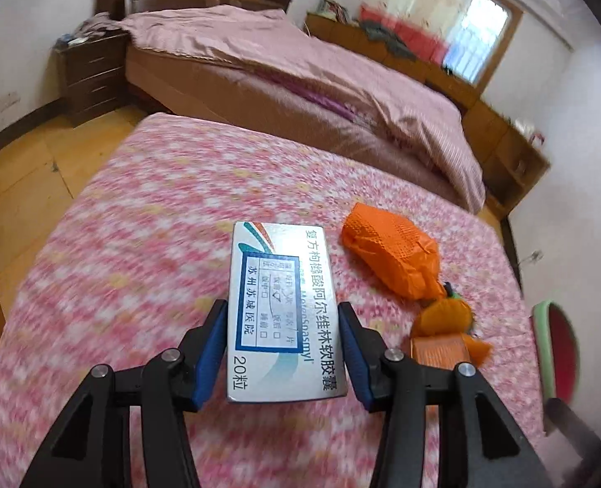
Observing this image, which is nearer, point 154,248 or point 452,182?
point 154,248

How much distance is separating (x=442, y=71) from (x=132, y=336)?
3.227 metres

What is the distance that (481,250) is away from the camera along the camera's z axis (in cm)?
30.5

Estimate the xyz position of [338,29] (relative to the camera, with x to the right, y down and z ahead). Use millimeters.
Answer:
(511, -2595, 2244)

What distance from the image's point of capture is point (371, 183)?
0.294 meters

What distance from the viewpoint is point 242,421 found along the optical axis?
0.112 meters

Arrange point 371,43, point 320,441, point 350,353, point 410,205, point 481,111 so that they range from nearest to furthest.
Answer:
point 350,353
point 320,441
point 410,205
point 481,111
point 371,43

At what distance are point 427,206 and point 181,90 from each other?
109.0 centimetres

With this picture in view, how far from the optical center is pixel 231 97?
2.612ft

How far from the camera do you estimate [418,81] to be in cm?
221.3

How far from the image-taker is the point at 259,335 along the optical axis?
0.099m

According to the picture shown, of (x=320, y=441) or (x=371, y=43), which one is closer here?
(x=320, y=441)

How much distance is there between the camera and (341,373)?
0.096 meters

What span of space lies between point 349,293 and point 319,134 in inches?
26.19

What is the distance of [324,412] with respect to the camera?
12.8 centimetres

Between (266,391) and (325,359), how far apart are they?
0.091ft

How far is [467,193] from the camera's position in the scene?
0.613 m

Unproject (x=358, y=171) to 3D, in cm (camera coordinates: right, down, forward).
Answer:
(7.2, -9.0, 30.2)

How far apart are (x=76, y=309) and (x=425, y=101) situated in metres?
1.647

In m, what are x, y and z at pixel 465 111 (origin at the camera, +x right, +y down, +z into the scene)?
(1.863, -1.456, 2.103)

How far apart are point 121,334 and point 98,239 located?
0.076 m

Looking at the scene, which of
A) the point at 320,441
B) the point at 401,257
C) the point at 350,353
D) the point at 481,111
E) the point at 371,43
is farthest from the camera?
the point at 371,43

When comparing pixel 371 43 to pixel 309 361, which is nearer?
pixel 309 361
